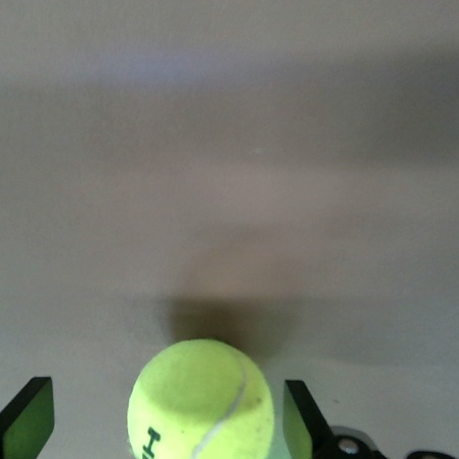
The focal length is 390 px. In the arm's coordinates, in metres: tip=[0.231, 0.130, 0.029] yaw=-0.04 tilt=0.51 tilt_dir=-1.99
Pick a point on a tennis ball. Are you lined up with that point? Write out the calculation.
Tennis ball: at (200, 410)
Going straight down, the gripper lands at: (171, 388)
Error right in the picture ≈ 0.015 m
Error up in the picture ≈ 0.008 m (measured parallel to the ground, though from here the point appears below the landing spot)
Picture right, in the arm's axes = (cos(yaw), sin(yaw)) = (cos(-0.04), sin(-0.04)) = (0.999, -0.040)
Picture up, in the arm's axes = (-sin(yaw), cos(yaw)) = (0.040, 0.999)
Move = error right × picture right + error up × picture up = 0.015 × (0.999, -0.040) + 0.008 × (0.040, 0.999) = (0.015, 0.007) m
Goal = tip + move = (0.231, 0.130) + (0.015, 0.007) = (0.246, 0.137) m
Length of the move = √(0.015² + 0.007²) = 0.017 m
Lined up (within 0.02 m)? 0.017 < 0.02, so yes
